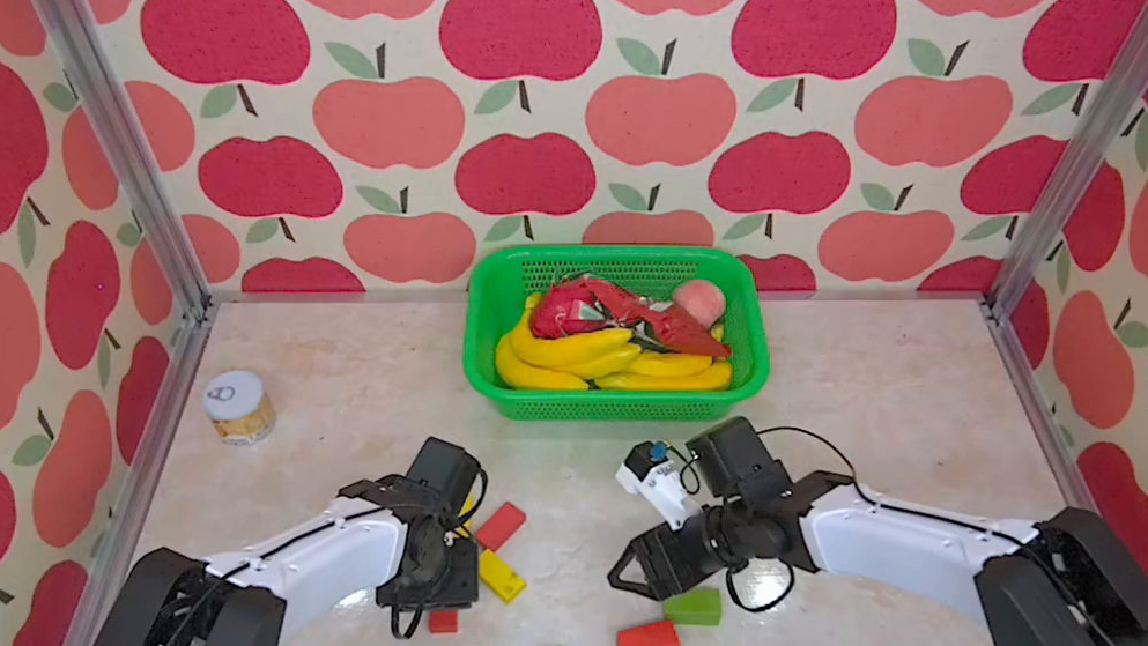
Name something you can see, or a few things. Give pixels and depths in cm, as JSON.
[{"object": "yellow banana bunch", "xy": [615, 361], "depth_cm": 104.9}, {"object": "pink peach toy", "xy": [706, 299], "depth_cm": 113.5}, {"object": "red snack packet", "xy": [569, 307], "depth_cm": 110.4}, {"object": "green plastic basket", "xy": [500, 279], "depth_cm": 115.3}]
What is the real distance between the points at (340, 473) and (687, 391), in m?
0.445
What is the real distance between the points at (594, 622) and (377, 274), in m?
0.613
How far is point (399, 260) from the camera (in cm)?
122.6
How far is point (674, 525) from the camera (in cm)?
83.5
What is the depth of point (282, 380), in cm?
115.2
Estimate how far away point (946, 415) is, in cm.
110.2
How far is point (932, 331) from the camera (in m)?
1.201
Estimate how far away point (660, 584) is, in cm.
82.6
